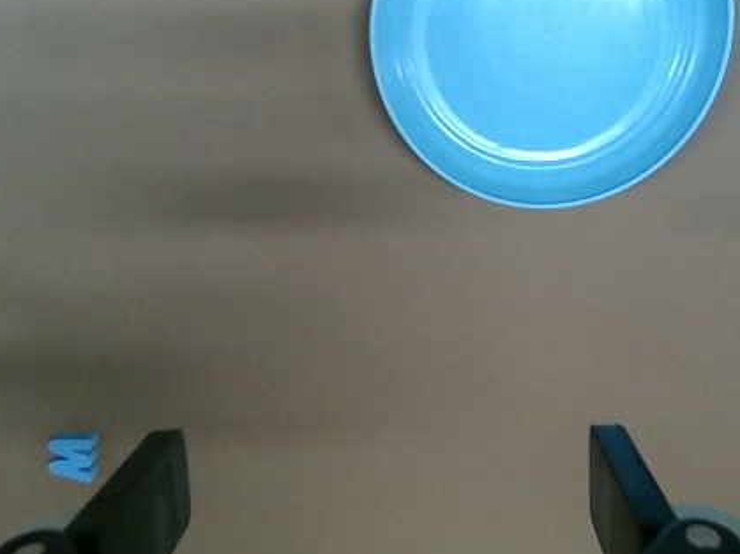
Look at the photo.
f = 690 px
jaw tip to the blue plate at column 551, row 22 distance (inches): 11
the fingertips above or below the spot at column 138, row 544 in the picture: above
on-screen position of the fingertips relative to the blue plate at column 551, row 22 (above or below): below
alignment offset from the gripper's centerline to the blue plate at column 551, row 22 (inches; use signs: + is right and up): 3, 5
